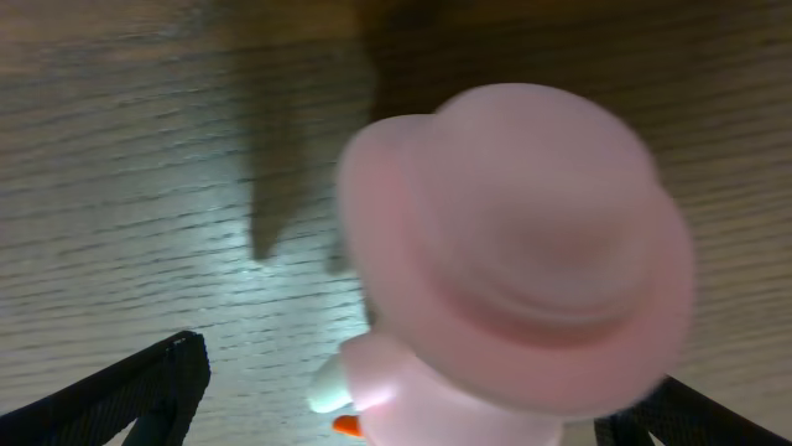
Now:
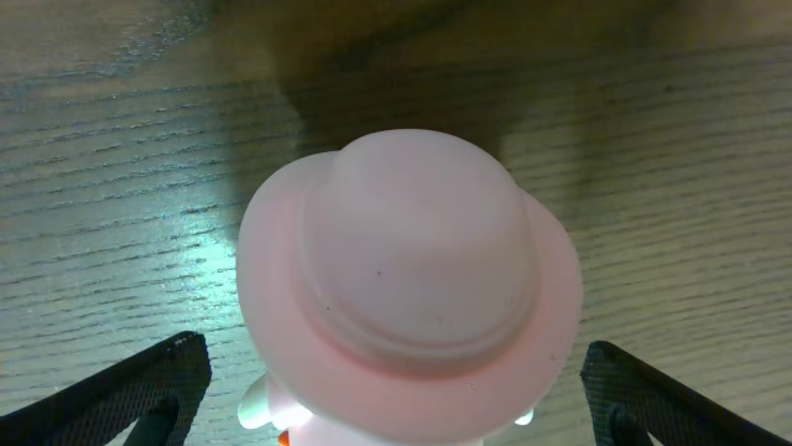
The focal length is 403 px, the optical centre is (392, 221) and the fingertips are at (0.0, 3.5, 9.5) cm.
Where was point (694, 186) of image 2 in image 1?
[786, 154]
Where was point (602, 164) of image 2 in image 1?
[684, 129]
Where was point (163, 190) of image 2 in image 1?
[222, 157]
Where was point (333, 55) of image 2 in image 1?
[399, 8]
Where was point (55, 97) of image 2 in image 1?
[119, 61]
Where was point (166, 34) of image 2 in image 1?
out of view
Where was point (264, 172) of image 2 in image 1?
[323, 139]
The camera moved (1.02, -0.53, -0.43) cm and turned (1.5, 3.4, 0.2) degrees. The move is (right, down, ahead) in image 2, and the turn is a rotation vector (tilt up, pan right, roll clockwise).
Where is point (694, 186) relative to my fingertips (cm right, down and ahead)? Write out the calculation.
Match in image 1: (786, 154)
Lens distortion: small
Without the rotation = (786, 154) rotated by (-1.5, -3.4, -0.2) degrees = (740, 167)
Shift in x = 740 - 694 = 46 px
Pixels from centre = 740 - 392 = 348 px
Depth = (focal length · move right - pixels from centre · move ahead) / shift = (403 · 1.02 - 348 · (-0.43)) / 46 = (411.06 - (-149.64)) / 46 = 560.7 / 46 = 12.2 cm
Right of the camera ≈ 9.3 cm
Down from the camera ≈ -1.1 cm
Offset = (right, down, depth) - fingertips = (9.3, -1.1, 12.2) - (0.0, 3.5, 9.5) = (9.3, -4.6, 2.7) cm
Between the fingers? no
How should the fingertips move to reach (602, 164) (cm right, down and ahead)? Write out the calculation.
Match in image 1: (684, 129)
Lens distortion: small
Without the rotation = (684, 129) rotated by (-1.5, -3.4, -0.2) degrees = (647, 143)
Shift in x = 647 - 602 = 45 px
Pixels from centre = 647 - 392 = 255 px
Depth = (focal length · move right - pixels from centre · move ahead) / shift = (403 · 1.02 - 255 · (-0.43)) / 45 = (411.06 - (-109.65)) / 45 = 520.71 / 45 = 11.6 cm
Right of the camera = (x - centre x) · depth / focal length = (602 - 392) · 11.6 / 403 = 6.0 cm
Down from the camera = (y - centre y) · depth / focal length = (164 - 221) · 11.6 / 403 = -1.6 cm
Offset = (right, down, depth) - fingertips = (6.0, -1.6, 11.6) - (0.0, 3.5, 9.5) = (6.0, -5.1, 2.1) cm
Between the fingers? no
